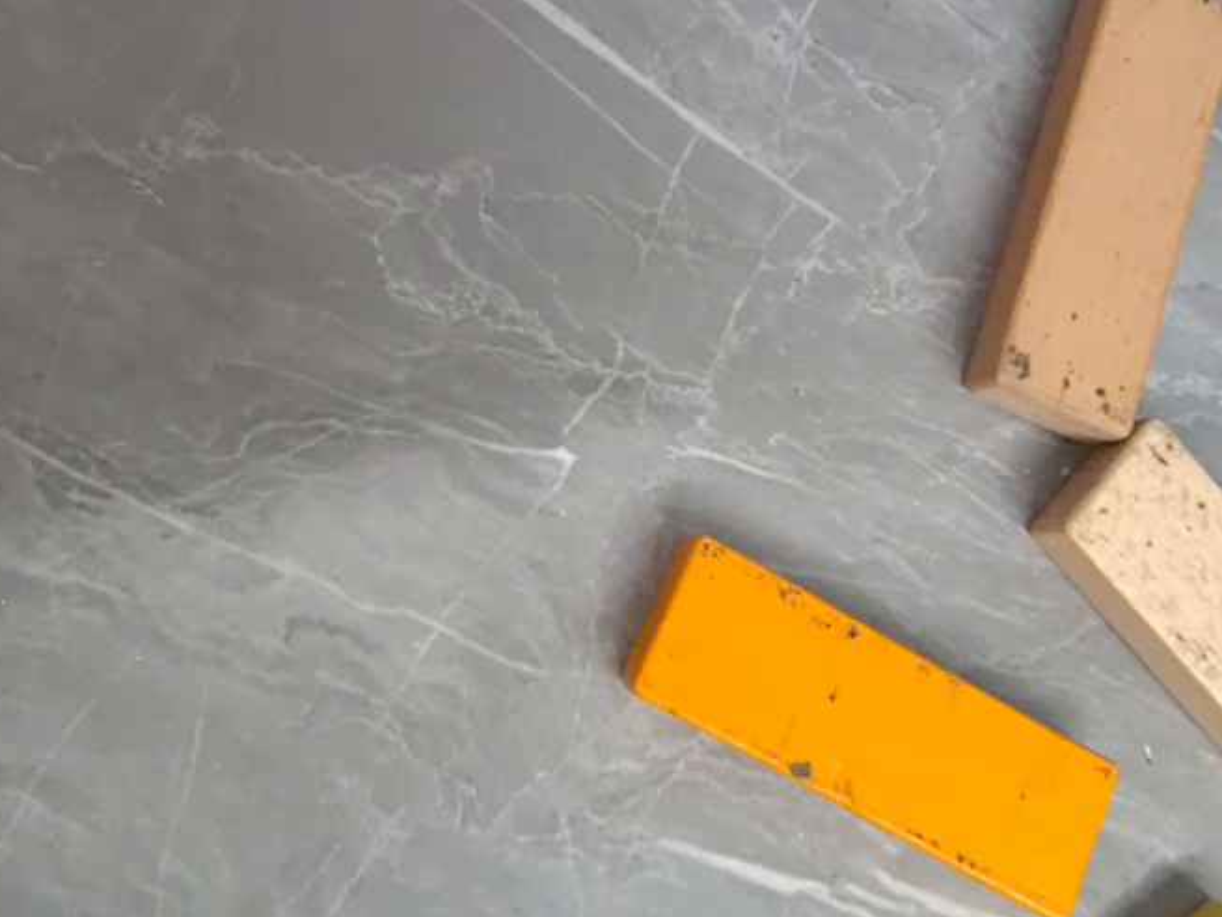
Let's figure out how wide the orange-yellow block at (813, 692) is. Use meters. Format: JSON Answer: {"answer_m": 0.027}
What's the span of the orange-yellow block at (813, 692) along its longest direction? Use meters. Format: JSON Answer: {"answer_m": 0.087}
